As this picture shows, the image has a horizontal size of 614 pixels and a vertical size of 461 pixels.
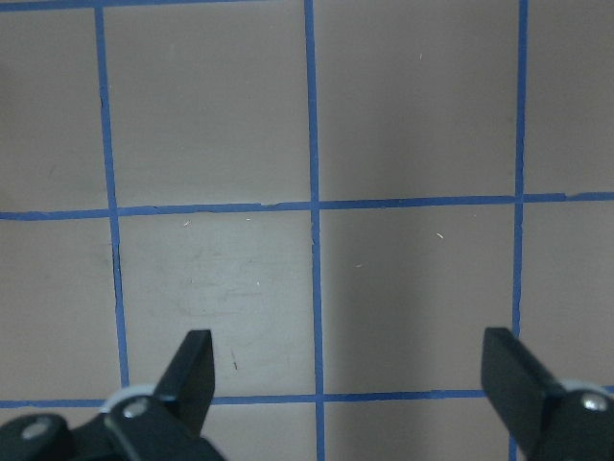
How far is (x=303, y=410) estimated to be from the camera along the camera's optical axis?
0.552m

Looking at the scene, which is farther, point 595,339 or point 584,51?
point 595,339

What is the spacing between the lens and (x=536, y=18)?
0.504 metres

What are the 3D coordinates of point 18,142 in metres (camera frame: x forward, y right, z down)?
(0.520, -0.344, -0.100)

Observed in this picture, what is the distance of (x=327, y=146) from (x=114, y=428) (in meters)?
0.452

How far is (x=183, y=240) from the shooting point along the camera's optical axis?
1.744 feet

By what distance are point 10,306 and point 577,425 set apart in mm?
619

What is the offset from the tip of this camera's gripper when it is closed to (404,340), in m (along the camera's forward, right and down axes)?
(0.384, 0.097, 0.096)

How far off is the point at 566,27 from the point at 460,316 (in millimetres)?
352

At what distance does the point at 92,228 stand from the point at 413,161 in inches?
15.14

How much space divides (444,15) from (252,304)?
0.399 m

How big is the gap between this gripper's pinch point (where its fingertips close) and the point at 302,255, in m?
0.375

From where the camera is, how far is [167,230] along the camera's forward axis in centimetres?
53.1

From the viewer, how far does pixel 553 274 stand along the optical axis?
0.534 m

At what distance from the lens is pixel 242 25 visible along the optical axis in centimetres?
50.6

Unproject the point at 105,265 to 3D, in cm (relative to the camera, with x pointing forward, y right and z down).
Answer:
(53.5, -25.0, 4.4)

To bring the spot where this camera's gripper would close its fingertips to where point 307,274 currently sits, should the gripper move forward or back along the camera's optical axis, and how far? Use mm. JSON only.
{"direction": "forward", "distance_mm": 376}

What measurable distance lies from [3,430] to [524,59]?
1.855ft

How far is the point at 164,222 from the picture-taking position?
20.85 inches

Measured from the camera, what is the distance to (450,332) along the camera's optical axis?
0.542 m

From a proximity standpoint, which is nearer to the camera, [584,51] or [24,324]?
[584,51]

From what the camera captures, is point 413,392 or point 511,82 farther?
point 413,392

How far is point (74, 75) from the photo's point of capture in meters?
0.512

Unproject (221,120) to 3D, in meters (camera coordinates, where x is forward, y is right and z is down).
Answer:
(0.517, -0.108, -0.125)

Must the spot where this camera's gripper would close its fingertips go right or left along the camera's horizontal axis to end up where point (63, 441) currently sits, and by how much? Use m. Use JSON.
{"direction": "left", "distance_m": 0.064}
